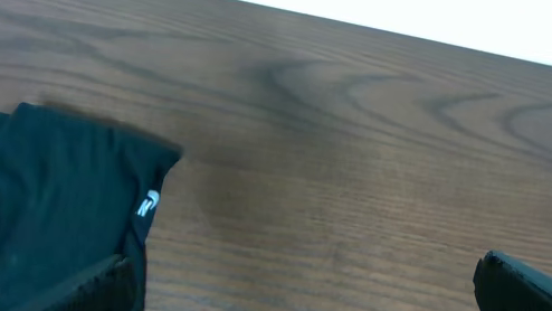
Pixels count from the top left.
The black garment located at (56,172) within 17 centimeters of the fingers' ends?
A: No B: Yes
A

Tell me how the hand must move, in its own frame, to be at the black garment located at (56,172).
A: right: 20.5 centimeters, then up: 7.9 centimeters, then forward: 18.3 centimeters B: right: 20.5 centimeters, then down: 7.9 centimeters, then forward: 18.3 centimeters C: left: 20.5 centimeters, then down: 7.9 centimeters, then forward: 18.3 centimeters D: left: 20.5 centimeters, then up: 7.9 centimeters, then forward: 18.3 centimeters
C

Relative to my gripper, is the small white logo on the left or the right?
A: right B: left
B

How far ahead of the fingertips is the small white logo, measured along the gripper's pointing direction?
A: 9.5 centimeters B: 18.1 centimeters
B

